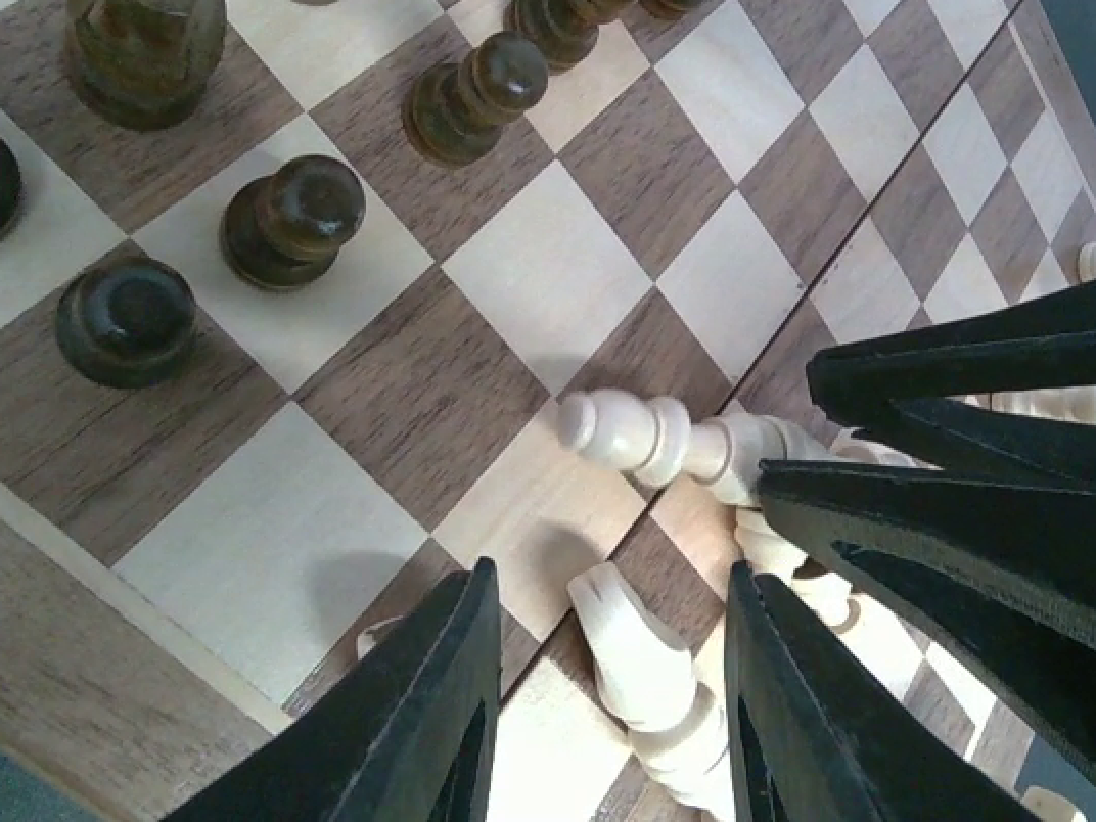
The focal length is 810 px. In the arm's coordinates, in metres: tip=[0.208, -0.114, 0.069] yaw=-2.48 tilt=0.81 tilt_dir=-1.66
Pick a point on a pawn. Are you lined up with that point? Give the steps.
Pawn: pixel (459, 107)
Going straight down, the gripper lands at: (472, 566)
Offset right in the image ≈ -0.011 m
Offset up in the image ≈ 0.068 m
Image right, in the arm's axes = (cos(yaw), sin(yaw)) = (cos(-2.48), sin(-2.48)) = (-0.789, -0.614)
Image up, in the arm's axes = (-sin(yaw), cos(yaw)) = (0.614, -0.789)
Move = offset right × image right + offset up × image up = -0.011 × (-0.789, -0.614) + 0.068 × (0.614, -0.789) = (0.050, -0.047) m
Target = tip + move = (0.208, -0.114) + (0.050, -0.047) = (0.258, -0.161) m
Distance to move = √(0.050² + (-0.047)²) = 0.069 m
Lined up (within 0.02 m)? 0.069 ≥ 0.02, so no
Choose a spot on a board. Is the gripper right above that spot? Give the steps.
Board: pixel (841, 156)
Going straight down, the gripper lands at: (472, 566)
Offset right in the image ≈ 0.089 m
Offset up in the image ≈ 0.085 m
Image right, in the arm's axes = (cos(yaw), sin(yaw)) = (cos(-2.48), sin(-2.48)) = (-0.789, -0.614)
Image up, in the arm's axes = (-sin(yaw), cos(yaw)) = (0.614, -0.789)
Move = offset right × image right + offset up × image up = 0.089 × (-0.789, -0.614) + 0.085 × (0.614, -0.789) = (-0.018, -0.122) m
Target = tip + move = (0.208, -0.114) + (-0.018, -0.122) = (0.190, -0.236) m
Distance to move = √((-0.018)² + (-0.122)²) = 0.123 m
Lined up (within 0.02 m)? 0.123 ≥ 0.02, so no
